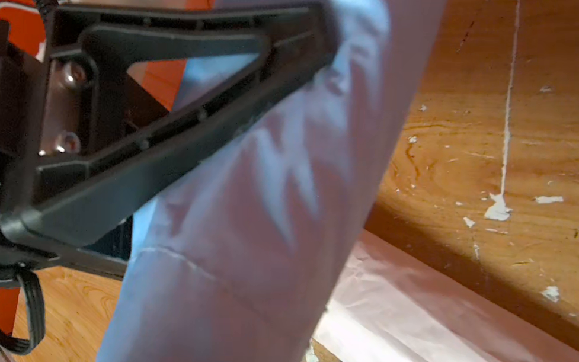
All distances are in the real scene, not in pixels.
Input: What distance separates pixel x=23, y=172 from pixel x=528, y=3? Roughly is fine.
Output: ~0.26 meters
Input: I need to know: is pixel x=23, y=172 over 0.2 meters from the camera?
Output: no
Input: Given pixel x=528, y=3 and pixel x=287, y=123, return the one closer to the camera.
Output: pixel x=287, y=123
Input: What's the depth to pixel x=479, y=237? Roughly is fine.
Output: ~0.25 meters
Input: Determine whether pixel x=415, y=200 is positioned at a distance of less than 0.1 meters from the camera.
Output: no
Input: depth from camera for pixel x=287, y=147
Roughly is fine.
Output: ~0.10 meters
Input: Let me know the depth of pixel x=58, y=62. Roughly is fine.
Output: ~0.10 meters
